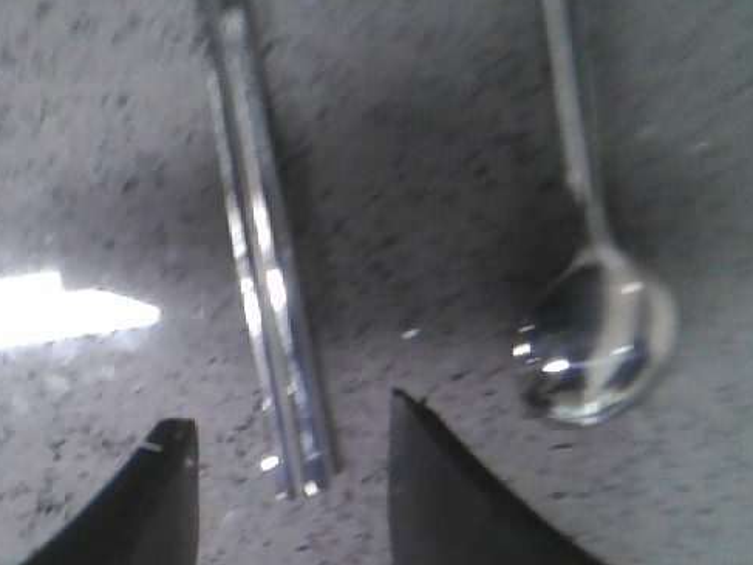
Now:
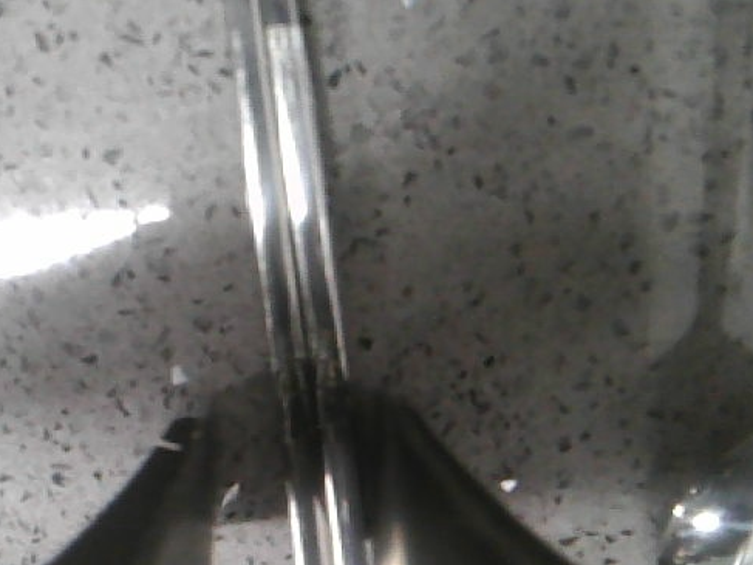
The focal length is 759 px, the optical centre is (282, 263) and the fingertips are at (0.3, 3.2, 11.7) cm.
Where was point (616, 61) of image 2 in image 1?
[450, 31]
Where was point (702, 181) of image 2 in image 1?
[519, 112]
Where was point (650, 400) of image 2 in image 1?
[501, 266]
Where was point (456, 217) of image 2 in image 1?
[356, 139]
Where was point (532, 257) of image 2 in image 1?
[409, 166]
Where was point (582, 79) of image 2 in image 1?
[429, 44]
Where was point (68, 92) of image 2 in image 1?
[93, 57]
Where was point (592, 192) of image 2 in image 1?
[445, 121]
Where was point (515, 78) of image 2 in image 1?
[385, 45]
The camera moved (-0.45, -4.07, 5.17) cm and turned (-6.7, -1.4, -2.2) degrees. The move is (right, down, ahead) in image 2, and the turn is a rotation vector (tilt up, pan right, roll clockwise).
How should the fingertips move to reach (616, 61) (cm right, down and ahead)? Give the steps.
In image 1: (450, 31)
Lens distortion: small
With the camera's turn undone = (450, 31) rotated by (6.7, 1.4, 2.2) degrees = (488, -64)
Shift in x = 488 − 616 = -128 px
Pixels from centre = 488 − 282 = 206 px
Depth = (focal length × move right − pixels from centre × move ahead) / shift = (759 × (-0.45) − 206 × 5.17) / (-128) = (-341.55 − 1065.02) / (-128) = -1406.57 / (-128) = 11.0 cm
Right of the camera = (x − centre x) × depth / focal length = (616 − 282) × 11.0 / 759 = 4.8 cm
Down from the camera = (y − centre y) × depth / focal length = (61 − 263) × 11.0 / 759 = -2.9 cm
Offset = (right, down, depth) − fingertips = (4.8, -2.9, 11.0) − (0.3, 3.2, 11.7) = (4.5, -6.1, -0.7) cm
Would closing now pinch that exact spot? no
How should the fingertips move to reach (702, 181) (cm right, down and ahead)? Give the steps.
In image 1: (519, 112)
Lens distortion: small
With the camera's turn undone = (519, 112) rotated by (6.7, 1.4, 2.2) degrees = (555, 26)
Shift in y = 26 − 181 = -155 px
Pixels from centre = 26 − 263 = -237 px
Depth = (focal length × move down − pixels from centre × move ahead) / shift = (759 × (-4.07) − (-237) × 5.17) / (-155) = (-3089.13 − (-1225.29)) / (-155) = -1863.84 / (-155) = 12.0 cm
Right of the camera = (x − centre x) × depth / focal length = (702 − 282) × 12.0 / 759 = 6.6 cm
Down from the camera = (y − centre y) × depth / focal length = (181 − 263) × 12.0 / 759 = -1.3 cm
Offset = (right, down, depth) − fingertips = (6.6, -1.3, 12.0) − (0.3, 3.2, 11.7) = (6.3, -4.5, 0.3) cm
Would closing now pinch that exact spot? no
